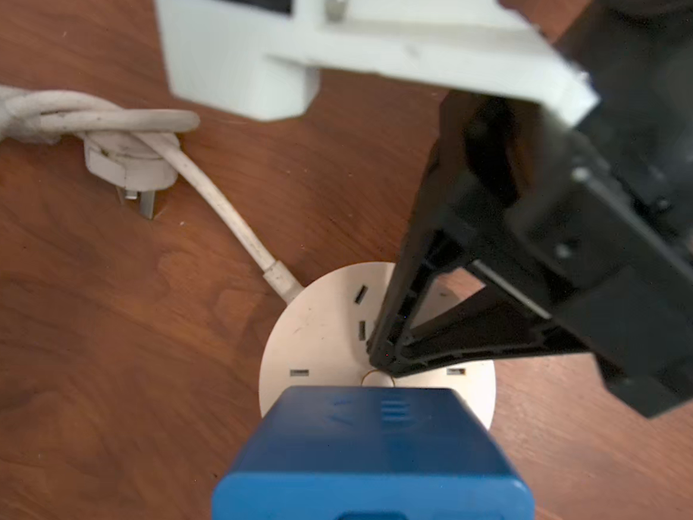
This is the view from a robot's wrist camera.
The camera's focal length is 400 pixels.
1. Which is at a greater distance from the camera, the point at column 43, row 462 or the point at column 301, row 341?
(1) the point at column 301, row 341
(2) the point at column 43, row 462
2
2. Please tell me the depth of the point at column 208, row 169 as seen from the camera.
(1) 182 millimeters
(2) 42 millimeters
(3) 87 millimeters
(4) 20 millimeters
1
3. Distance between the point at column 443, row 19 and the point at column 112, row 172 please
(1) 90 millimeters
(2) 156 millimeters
2
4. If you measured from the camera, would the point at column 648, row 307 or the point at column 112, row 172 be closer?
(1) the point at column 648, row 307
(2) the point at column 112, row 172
1
